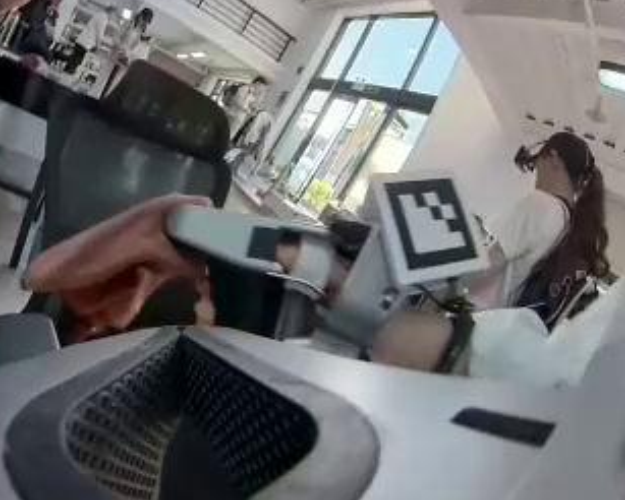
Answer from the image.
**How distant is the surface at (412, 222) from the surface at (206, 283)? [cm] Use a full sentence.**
A string stretched from the surface at (206, 283) to the surface at (412, 222) would measure 12.5 cm.

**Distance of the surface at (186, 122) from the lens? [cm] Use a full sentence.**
The distance from the camera to the surface at (186, 122) is 67.3 cm.

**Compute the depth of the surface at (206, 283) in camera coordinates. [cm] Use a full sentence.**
In camera coordinates, the surface at (206, 283) has a depth of 19.2 cm.

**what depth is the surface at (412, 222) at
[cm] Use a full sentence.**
Measured from the camera, the surface at (412, 222) is 17.2 cm away.

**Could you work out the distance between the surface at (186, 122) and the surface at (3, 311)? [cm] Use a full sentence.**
The surface at (186, 122) and the surface at (3, 311) sit about 106.4 cm from each other.

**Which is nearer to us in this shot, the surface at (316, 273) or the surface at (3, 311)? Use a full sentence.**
Between the surface at (316, 273) and the surface at (3, 311), the one that comes first in depth is the surface at (316, 273).

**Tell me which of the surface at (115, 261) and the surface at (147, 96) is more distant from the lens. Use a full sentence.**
Seen from the camera, of the surface at (115, 261) and the surface at (147, 96) the further one is the surface at (147, 96).

